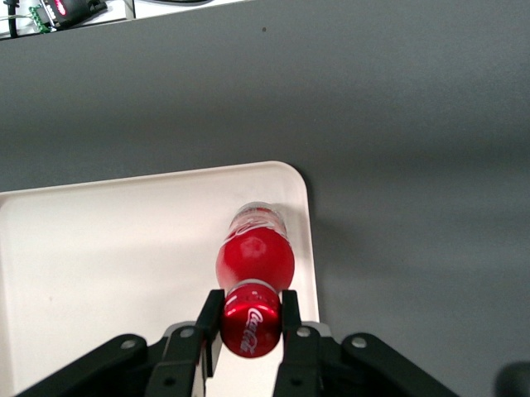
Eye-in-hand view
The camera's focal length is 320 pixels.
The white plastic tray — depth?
approximately 36.0 centimetres
